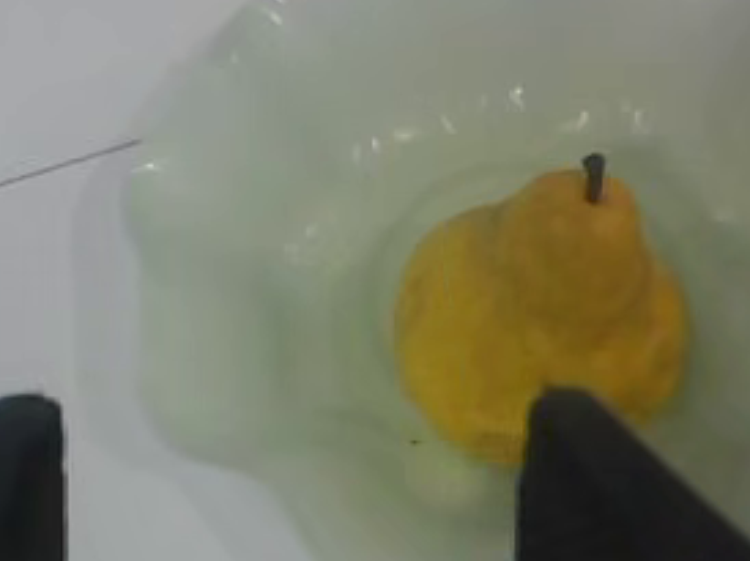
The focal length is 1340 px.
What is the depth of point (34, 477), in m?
0.105
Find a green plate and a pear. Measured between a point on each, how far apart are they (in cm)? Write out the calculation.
Green plate: at (264, 138), depth ≈ 41.6 cm
Pear: at (543, 321), depth ≈ 32.6 cm
Gap across the image ≈ 8.1 cm
Depth gap = 41.6 - 32.6 = 9.0 cm
Total distance = √(gap across the image² + depth gap²) = √(8.1² + 9.0²) = 12.1 cm
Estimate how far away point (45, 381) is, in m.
0.422
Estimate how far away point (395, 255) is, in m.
0.420
